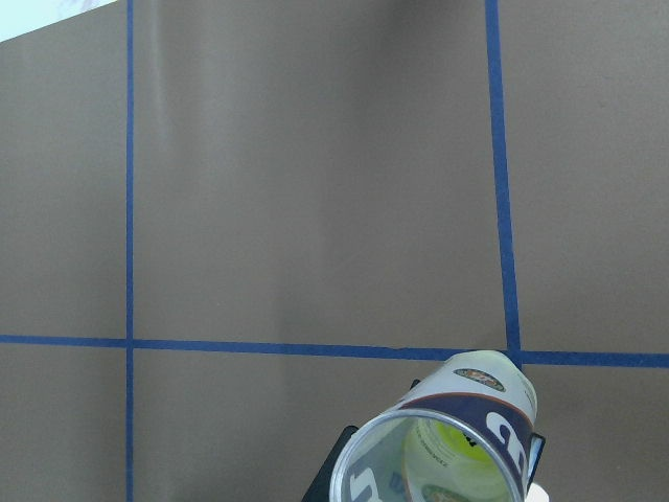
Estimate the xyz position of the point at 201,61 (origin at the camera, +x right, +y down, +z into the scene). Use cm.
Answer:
(-14.3, -20.2, 51.7)

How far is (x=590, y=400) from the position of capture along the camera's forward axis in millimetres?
353

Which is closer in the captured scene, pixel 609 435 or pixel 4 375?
pixel 609 435

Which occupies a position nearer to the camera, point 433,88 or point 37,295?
point 433,88

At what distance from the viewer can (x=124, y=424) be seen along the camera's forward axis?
1.735 feet

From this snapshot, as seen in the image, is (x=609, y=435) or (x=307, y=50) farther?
(x=307, y=50)

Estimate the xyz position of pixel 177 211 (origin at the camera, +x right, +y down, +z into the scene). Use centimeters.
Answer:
(-16.9, -4.0, 51.8)

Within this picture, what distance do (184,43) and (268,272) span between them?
27.4cm

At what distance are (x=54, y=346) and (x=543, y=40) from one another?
2.004 ft

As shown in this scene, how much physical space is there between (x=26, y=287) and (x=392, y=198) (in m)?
0.486

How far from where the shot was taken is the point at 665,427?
334mm

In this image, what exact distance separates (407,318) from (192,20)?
394 millimetres

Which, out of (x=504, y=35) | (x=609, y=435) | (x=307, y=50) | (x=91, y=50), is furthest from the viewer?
(x=91, y=50)

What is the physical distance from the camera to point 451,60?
0.410 metres

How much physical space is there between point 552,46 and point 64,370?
61.1cm

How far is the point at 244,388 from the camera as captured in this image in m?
0.471

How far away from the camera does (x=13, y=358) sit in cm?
61.0

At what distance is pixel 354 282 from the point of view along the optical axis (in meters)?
0.432

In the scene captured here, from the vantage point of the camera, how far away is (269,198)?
0.473 m

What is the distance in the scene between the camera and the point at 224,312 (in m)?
0.486

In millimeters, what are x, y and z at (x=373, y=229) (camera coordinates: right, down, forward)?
(35, -17, 428)

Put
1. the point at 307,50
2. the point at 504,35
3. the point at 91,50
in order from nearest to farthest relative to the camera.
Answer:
1. the point at 504,35
2. the point at 307,50
3. the point at 91,50

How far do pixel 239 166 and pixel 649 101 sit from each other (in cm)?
35.5
